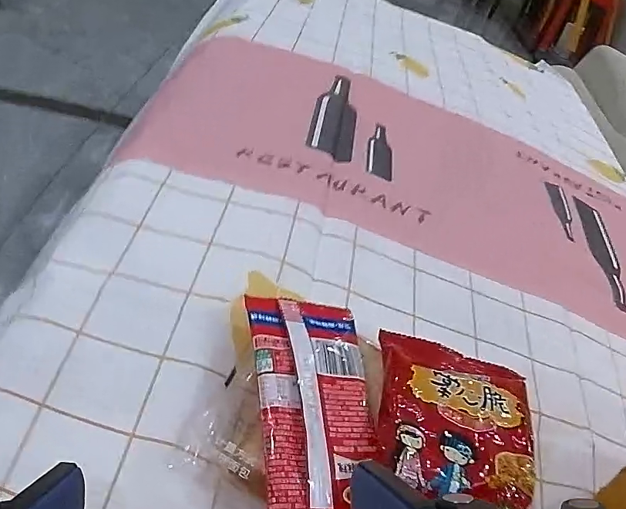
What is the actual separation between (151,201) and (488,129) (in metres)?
0.444

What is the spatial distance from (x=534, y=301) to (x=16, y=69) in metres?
1.278

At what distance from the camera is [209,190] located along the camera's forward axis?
41.9 centimetres

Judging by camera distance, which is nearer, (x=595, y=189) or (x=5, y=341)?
(x=5, y=341)

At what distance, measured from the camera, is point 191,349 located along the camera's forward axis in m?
0.311

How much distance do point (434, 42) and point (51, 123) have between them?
2.527 feet

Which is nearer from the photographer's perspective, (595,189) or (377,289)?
(377,289)

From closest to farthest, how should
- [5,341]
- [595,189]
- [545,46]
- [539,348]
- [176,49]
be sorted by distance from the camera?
[5,341]
[539,348]
[595,189]
[176,49]
[545,46]

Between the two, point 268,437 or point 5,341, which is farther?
point 5,341

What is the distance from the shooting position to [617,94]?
1.027 metres

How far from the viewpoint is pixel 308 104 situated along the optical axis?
0.563 metres

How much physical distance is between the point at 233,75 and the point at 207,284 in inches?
11.74

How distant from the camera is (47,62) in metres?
1.279

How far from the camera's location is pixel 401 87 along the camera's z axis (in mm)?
674

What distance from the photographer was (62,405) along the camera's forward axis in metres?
0.263

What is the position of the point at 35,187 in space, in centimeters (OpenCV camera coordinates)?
(-48.9, -13.2, 94.2)

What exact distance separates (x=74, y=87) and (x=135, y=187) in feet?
3.232

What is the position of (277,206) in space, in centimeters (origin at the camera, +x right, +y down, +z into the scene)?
(-2.6, -3.6, 42.6)

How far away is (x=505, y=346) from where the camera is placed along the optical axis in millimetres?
398

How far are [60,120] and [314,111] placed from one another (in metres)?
0.777

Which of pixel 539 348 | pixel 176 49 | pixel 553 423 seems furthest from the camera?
pixel 176 49

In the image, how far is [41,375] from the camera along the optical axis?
0.270 metres

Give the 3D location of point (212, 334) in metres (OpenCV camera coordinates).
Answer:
(-0.057, 0.045, 0.323)
